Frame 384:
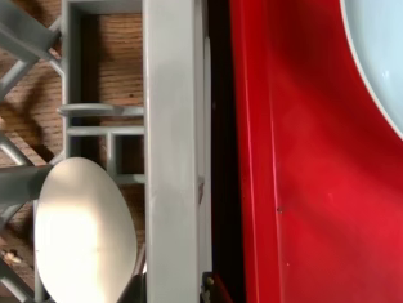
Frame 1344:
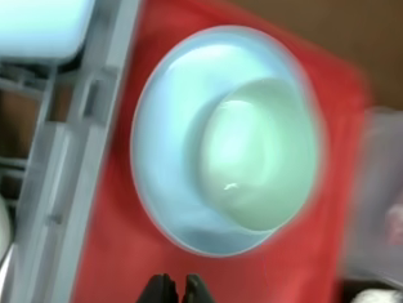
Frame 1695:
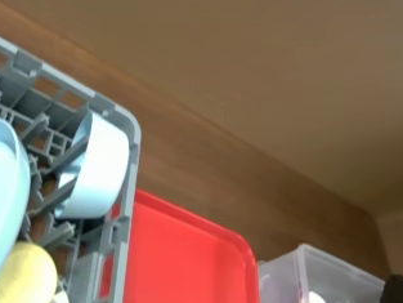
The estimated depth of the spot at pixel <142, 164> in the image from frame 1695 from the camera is 61.1 centimeters.
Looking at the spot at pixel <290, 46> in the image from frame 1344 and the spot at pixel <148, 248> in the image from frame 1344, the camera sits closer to the spot at pixel <148, 248> in the image from frame 1344.
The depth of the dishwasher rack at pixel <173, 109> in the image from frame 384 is 7.2 centimeters.
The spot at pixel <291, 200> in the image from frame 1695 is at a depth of 86.5 centimeters.
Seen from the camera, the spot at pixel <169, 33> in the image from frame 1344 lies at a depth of 32.1 centimeters.
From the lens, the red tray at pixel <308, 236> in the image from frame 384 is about 17.0 centimeters away.
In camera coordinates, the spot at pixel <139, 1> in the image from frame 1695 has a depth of 56.1 centimeters.
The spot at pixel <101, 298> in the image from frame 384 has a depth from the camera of 13.0 centimeters.
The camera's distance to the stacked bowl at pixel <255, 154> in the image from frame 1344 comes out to 37.1 centimeters.
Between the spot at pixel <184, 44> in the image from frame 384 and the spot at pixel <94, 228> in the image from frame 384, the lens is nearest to the spot at pixel <184, 44> in the image from frame 384.
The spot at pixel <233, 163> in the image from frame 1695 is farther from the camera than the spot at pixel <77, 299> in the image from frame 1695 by 37.8 centimeters.
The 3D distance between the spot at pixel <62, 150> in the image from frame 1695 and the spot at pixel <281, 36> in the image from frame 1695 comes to 35.0 centimeters.
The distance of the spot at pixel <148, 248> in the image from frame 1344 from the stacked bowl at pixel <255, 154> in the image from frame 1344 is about 12.4 centimeters.
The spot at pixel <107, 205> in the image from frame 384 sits 13.4 centimeters from the camera.
